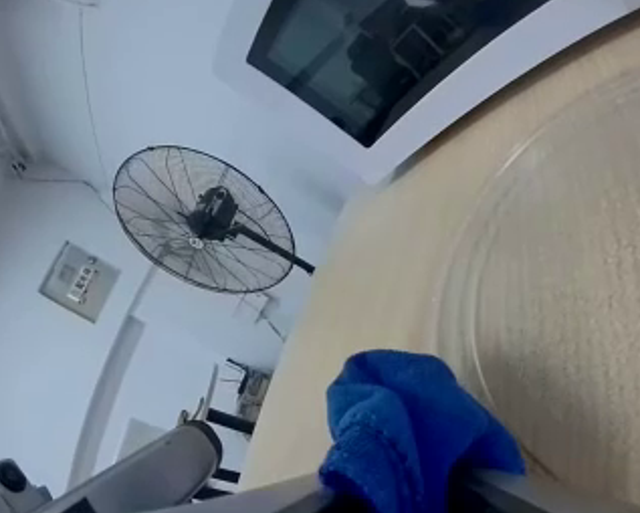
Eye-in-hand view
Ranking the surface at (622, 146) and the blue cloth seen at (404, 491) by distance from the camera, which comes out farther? The surface at (622, 146).
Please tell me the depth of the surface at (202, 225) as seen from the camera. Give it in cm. Approx. 129.2 cm.
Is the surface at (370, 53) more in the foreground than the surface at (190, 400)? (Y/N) Y.
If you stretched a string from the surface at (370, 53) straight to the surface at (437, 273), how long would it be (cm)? Approx. 21.9 cm.
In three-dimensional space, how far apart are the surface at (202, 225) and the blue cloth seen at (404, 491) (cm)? Approx. 133.3 cm.
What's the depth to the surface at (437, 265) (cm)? Approx. 19.8 cm.
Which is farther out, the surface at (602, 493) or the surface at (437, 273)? The surface at (437, 273).
